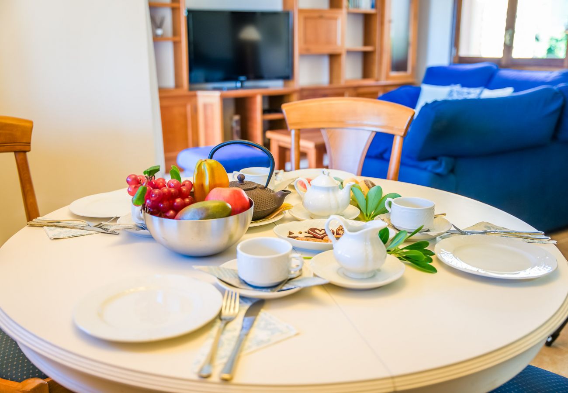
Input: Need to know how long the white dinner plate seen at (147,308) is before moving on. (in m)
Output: 0.22 meters
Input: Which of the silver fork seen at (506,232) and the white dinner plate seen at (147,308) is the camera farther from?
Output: the silver fork
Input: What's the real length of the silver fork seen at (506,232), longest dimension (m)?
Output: 0.18 meters
